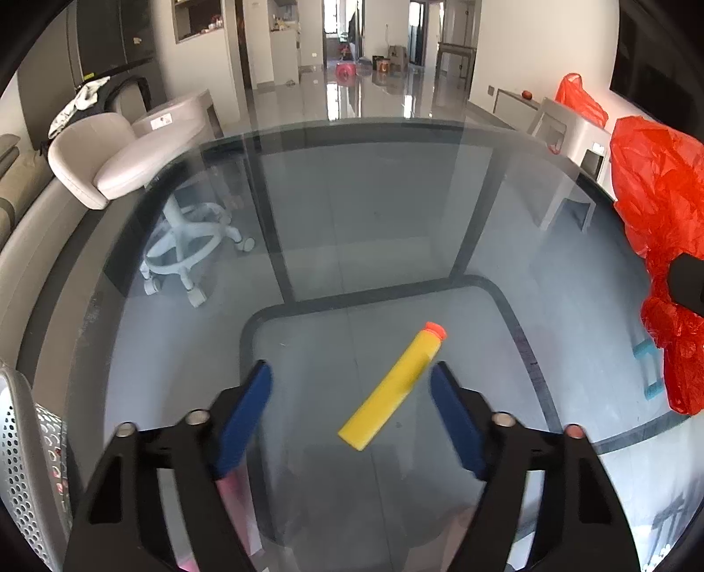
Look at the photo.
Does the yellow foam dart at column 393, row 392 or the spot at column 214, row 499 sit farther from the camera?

That would be the yellow foam dart at column 393, row 392.

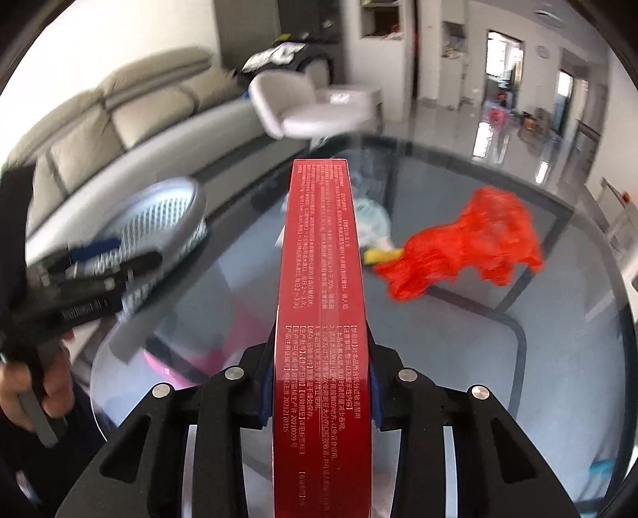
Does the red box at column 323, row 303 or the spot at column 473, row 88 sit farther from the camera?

That would be the spot at column 473, row 88.

